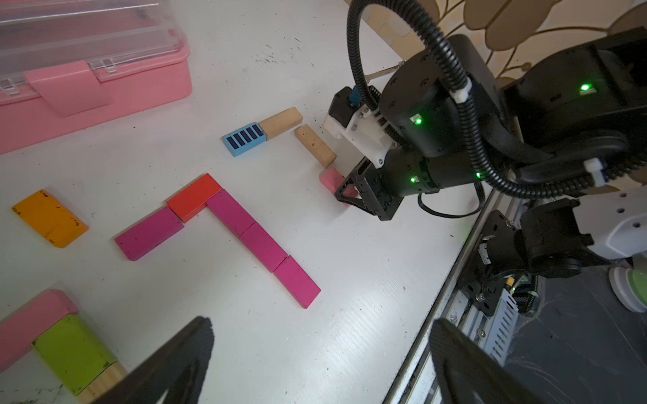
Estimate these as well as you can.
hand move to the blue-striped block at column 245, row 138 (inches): left by 5; up by 1; forward by 11
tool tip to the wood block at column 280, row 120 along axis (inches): 13
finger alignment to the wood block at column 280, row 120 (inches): left by 3; up by 1
